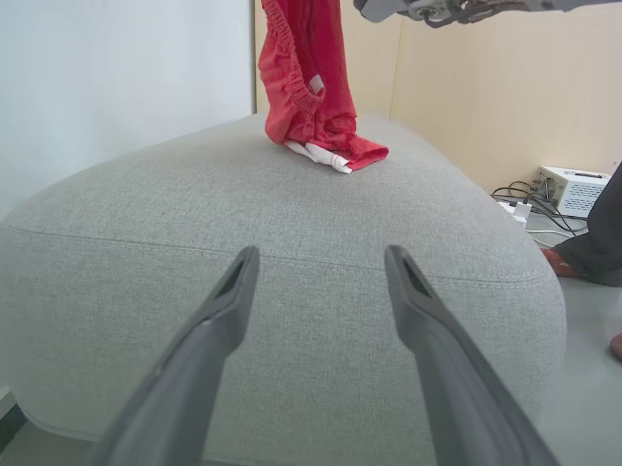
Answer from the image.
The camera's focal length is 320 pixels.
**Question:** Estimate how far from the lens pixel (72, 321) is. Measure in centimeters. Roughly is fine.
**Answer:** Roughly 25 centimeters.

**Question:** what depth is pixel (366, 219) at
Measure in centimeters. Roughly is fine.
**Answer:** Roughly 28 centimeters.

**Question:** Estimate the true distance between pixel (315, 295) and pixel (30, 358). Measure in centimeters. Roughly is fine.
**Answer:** Roughly 25 centimeters.

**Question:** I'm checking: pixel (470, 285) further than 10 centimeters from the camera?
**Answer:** Yes.

